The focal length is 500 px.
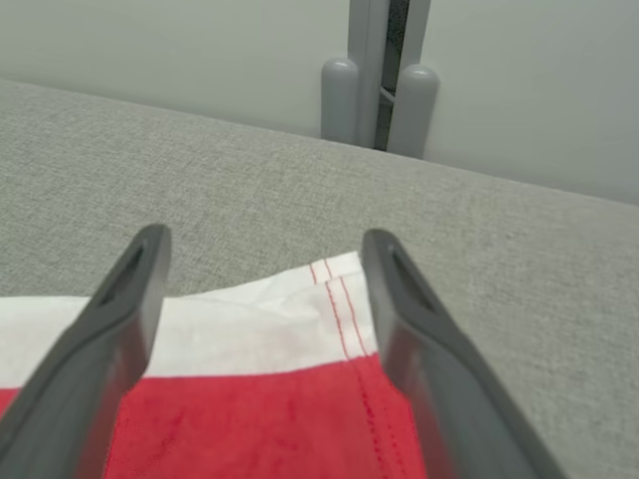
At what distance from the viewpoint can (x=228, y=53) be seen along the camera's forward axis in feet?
1.701

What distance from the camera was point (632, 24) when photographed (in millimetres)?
409

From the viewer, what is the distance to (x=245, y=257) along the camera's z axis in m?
0.188

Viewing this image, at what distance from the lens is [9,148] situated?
9.02 inches

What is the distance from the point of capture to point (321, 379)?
0.157 m

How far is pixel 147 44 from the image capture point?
53.7 centimetres

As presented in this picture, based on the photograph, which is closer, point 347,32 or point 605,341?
point 605,341

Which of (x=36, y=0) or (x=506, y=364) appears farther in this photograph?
(x=36, y=0)

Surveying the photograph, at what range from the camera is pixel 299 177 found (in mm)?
227

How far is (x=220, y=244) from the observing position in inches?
7.55

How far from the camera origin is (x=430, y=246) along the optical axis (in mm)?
199

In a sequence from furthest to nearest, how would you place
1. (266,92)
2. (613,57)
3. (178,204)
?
1. (266,92)
2. (613,57)
3. (178,204)

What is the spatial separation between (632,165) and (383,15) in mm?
286

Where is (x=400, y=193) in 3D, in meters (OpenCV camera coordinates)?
(0.035, -0.021, 0.223)

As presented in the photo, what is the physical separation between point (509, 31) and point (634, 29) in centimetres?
9.5

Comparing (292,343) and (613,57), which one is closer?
(292,343)

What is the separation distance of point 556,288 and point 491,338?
3.7 centimetres

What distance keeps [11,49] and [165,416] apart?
0.651 m

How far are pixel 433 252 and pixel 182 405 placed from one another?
0.108 m

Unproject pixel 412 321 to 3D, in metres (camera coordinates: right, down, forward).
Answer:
(0.015, 0.013, 0.082)

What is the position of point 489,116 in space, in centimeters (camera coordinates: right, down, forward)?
(17.2, -12.6, 51.3)

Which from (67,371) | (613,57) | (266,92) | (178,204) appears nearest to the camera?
(67,371)

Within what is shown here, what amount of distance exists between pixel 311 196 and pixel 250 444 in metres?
0.110
